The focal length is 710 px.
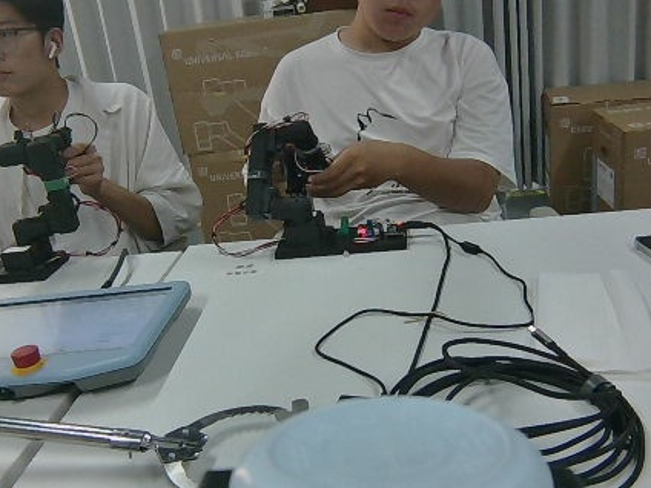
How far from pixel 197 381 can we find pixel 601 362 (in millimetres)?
417

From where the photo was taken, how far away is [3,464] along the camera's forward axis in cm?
67.9

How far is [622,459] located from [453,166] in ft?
2.725

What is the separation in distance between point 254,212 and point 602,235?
19.76 inches

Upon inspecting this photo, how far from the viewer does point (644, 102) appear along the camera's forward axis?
108.83 inches

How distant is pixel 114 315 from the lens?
2.878 feet

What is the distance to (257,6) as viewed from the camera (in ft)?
10.252

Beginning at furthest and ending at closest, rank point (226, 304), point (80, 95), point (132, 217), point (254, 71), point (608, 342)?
point (254, 71), point (80, 95), point (132, 217), point (226, 304), point (608, 342)

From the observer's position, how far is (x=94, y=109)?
1.437 metres

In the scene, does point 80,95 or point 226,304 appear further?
point 80,95

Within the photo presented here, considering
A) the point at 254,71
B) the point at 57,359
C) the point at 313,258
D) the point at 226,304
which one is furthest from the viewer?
the point at 254,71

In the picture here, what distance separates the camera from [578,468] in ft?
1.852

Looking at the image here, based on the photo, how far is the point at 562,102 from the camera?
2895 mm

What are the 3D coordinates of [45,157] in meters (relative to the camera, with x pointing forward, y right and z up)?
(1.085, -0.424, 0.131)

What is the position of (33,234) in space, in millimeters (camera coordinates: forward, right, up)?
(1120, -456, 16)

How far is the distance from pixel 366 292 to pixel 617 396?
36.9 centimetres

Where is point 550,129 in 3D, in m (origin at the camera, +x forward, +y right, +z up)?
(2.915, 0.920, 0.468)

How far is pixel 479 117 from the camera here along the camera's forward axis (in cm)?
141.0

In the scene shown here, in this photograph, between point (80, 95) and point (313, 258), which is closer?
point (313, 258)

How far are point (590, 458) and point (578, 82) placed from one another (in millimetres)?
2889

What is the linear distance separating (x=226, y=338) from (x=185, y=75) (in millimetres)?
2114

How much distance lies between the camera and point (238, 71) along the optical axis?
2.765 metres

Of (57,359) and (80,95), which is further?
(80,95)
